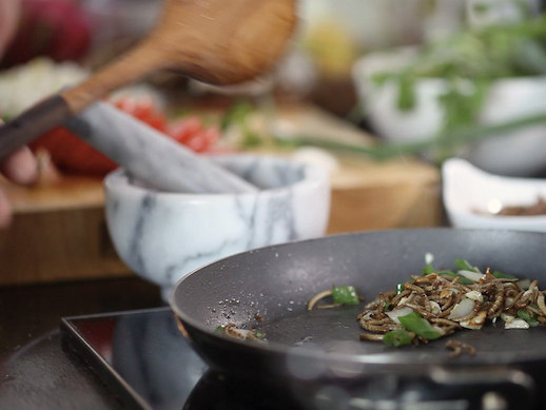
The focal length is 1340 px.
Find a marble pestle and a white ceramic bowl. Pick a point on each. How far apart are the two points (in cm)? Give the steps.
Marble pestle: pixel (151, 153), depth ≈ 74.1 cm
White ceramic bowl: pixel (214, 216), depth ≈ 72.7 cm
Difference across the image ≈ 5.0 cm
Depth difference = 74.1 - 72.7 = 1.4 cm
Distance = √(difference across the image² + depth difference²) = √(5.0² + 1.4²) = 5.2 cm
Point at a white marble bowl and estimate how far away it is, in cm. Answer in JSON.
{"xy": [493, 111], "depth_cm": 100.9}
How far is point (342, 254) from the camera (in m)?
0.703
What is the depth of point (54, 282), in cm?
83.2
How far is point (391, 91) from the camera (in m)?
1.062
